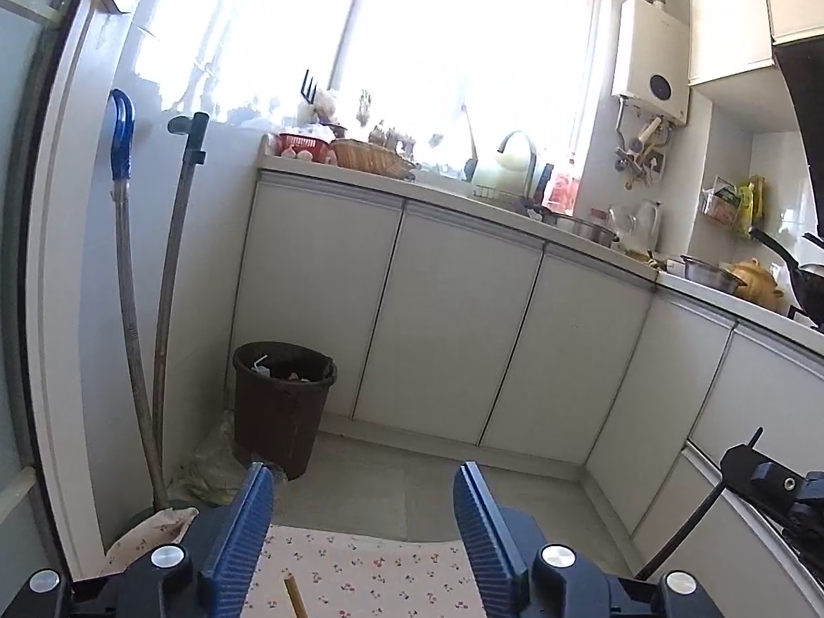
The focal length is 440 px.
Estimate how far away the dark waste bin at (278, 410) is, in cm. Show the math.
Physical span ≈ 21.1 cm
Opposite edges: (236, 392), (319, 420)
Span in pixels = √((319 - 236)² + (420 - 392)²) = 88 px
Distance = focal length × physical span / span in pixels = 440 × 21.1 / 88 = 105.5 cm
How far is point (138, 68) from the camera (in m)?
0.412
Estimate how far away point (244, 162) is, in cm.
95.1
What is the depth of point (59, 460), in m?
0.322
